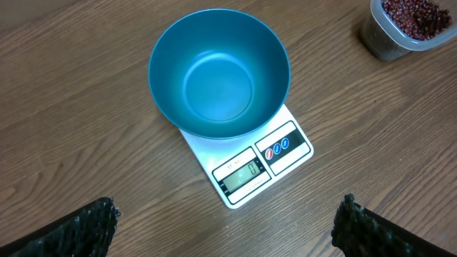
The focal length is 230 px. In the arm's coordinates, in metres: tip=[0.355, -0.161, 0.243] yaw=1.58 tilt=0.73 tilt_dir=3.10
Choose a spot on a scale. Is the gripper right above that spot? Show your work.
Scale: pixel (246, 161)
Where the gripper would land: (221, 199)
Error right in the image ~ 0.035 m
Error up in the image ~ 0.052 m
Image right, in the arm's axes = (cos(yaw), sin(yaw)) = (cos(1.58), sin(1.58)) = (-0.009, 1.000)
Image up, in the arm's axes = (-sin(yaw), cos(yaw)) = (-1.000, -0.009)
Move = error right * image right + error up * image up = 0.035 * (-0.009, 1.000) + 0.052 * (-1.000, -0.009) = (-0.052, 0.035) m
Target = tip + move = (0.355, -0.161) + (-0.052, 0.035) = (0.303, -0.126) m
Distance to move = sqrt((-0.052)**2 + 0.035**2) = 0.063 m
Lined up (within 0.02 m)? 0.063 >= 0.02, so no
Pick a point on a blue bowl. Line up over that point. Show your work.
Blue bowl: pixel (219, 65)
Where the gripper would land: (221, 199)
Error right in the image ~ -0.005 m
Error up in the image ~ 0.190 m
Image right, in the arm's axes = (cos(yaw), sin(yaw)) = (cos(1.58), sin(1.58)) = (-0.009, 1.000)
Image up, in the arm's axes = (-sin(yaw), cos(yaw)) = (-1.000, -0.009)
Move = error right * image right + error up * image up = -0.005 * (-0.009, 1.000) + 0.190 * (-1.000, -0.009) = (-0.190, -0.007) m
Target = tip + move = (0.355, -0.161) + (-0.190, -0.007) = (0.165, -0.168) m
Distance to move = sqrt((-0.190)**2 + (-0.007)**2) = 0.190 m
Lined up before moving (within 0.02 m)? 0.190 >= 0.02, so no
